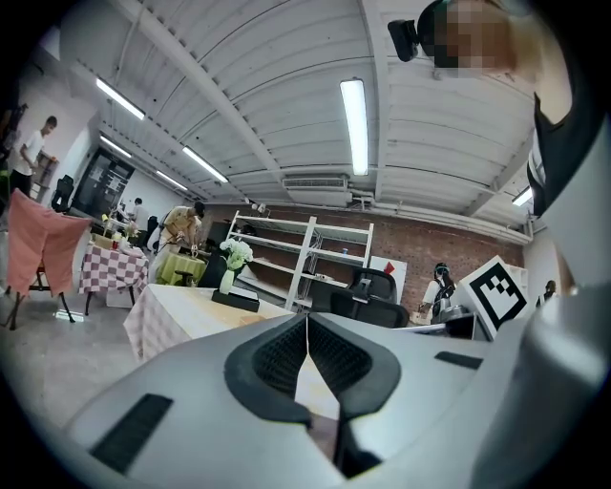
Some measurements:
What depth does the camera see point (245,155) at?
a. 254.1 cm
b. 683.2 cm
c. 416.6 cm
a.
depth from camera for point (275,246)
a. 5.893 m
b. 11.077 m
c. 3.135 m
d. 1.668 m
c.
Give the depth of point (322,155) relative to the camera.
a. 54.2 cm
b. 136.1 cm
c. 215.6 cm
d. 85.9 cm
c.
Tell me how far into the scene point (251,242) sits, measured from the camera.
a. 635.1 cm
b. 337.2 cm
b.
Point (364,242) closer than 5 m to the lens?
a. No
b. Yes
b.
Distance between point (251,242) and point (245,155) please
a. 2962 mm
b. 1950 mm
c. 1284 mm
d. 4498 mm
b.
